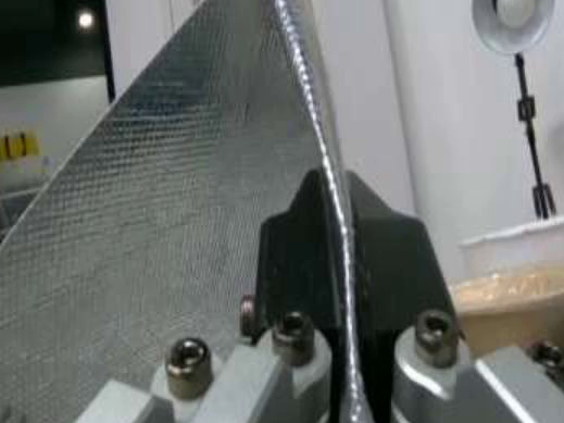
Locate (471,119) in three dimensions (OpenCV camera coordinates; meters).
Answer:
(0.493, -0.180, 1.359)

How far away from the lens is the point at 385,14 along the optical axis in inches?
65.51

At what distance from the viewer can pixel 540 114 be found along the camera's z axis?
44.88 inches

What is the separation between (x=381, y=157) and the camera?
1.570 meters

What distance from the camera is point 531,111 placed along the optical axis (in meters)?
1.007

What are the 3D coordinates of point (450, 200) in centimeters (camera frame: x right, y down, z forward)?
(47.7, -2.3, 148.3)

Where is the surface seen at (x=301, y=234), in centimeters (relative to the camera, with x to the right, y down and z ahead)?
(0.5, 0.4, 11.7)

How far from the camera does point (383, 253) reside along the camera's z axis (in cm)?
11.4

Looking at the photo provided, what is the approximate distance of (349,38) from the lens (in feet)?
5.160

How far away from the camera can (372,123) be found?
1570mm

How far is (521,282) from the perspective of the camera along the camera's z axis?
52.4 centimetres

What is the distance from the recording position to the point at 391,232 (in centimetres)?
11.8
